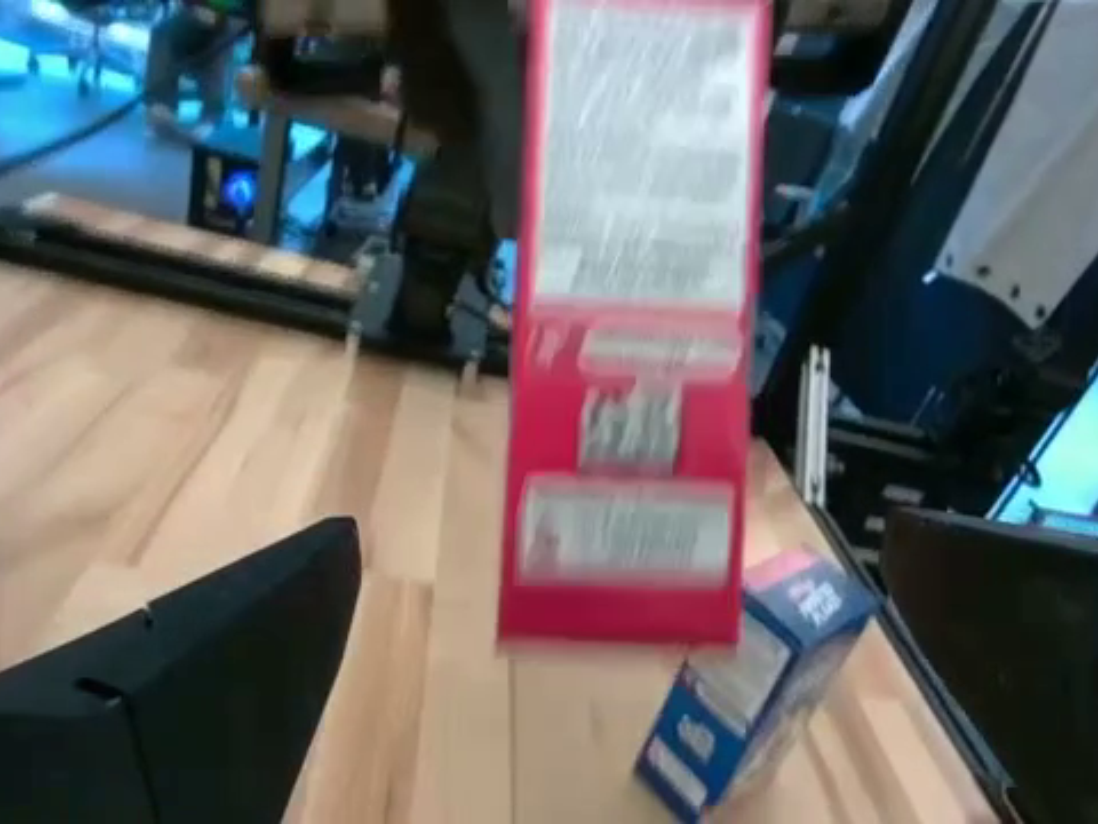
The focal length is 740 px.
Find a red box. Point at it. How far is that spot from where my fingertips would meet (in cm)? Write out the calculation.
Where the fingertips would meet: at (619, 547), depth ≈ 11.0 cm
Red box: at (637, 323), depth ≈ 13.1 cm
Forward = object depth − fingertip depth = 13.1 − 11.0 = 2.1 cm
Right of the fingertips ≈ 0.5 cm
Down from the fingertips ≈ -3.6 cm
Distance = √(forward² + right² + down²) = √(2.1² + 0.5² + (-3.6)²) = 4.2 cm
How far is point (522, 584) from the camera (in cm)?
13.1
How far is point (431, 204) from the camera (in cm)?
63.8
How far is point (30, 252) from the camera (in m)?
0.628
